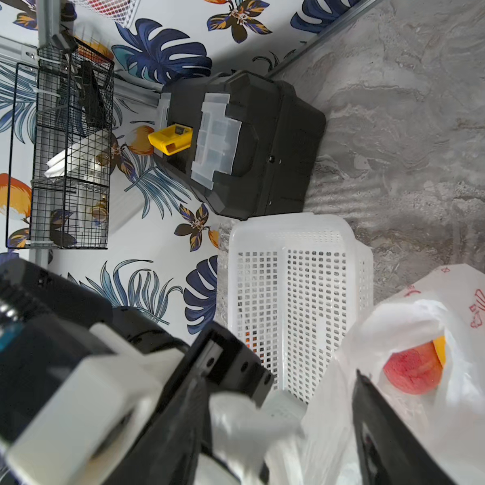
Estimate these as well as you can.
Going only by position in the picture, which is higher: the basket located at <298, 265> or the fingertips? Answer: In the picture, the basket located at <298, 265> appears higher than the fingertips.
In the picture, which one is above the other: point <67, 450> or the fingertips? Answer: The fingertips appear above point <67, 450> in the picture.
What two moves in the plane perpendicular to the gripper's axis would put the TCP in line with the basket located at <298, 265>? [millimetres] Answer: In the gripper's frame, pointing the fingers straight at the basket located at <298, 265> calls for a shift of 30 mm right and 179 mm down.
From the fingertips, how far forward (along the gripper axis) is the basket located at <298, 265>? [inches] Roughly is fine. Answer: Around 14 in forward.
